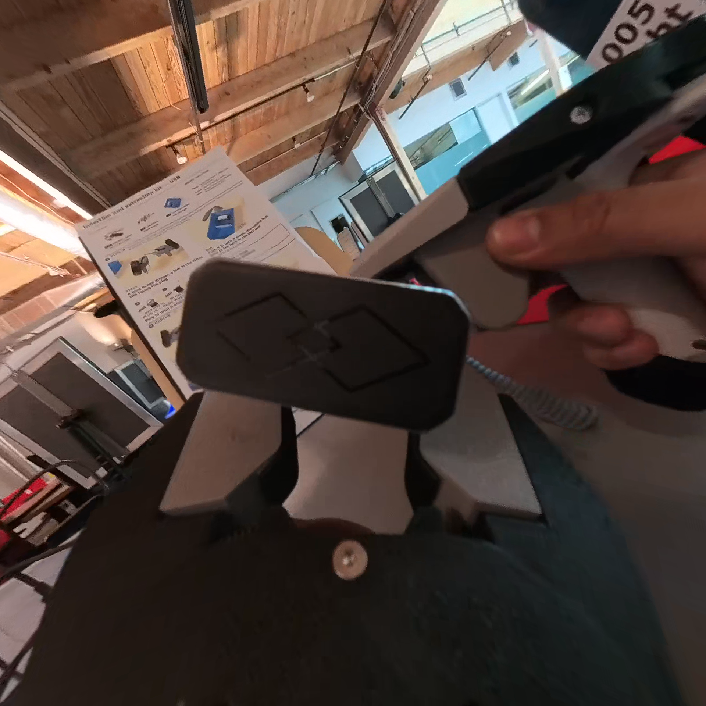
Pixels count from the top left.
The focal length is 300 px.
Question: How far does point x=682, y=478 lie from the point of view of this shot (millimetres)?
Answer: Around 145 mm

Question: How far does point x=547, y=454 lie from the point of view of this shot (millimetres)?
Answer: Around 73 mm

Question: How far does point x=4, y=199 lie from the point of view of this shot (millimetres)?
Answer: Around 2234 mm

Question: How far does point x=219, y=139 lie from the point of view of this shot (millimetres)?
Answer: Around 4516 mm

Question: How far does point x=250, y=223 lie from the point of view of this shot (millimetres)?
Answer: Around 504 mm

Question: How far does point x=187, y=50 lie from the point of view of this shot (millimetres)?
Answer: Around 2463 mm

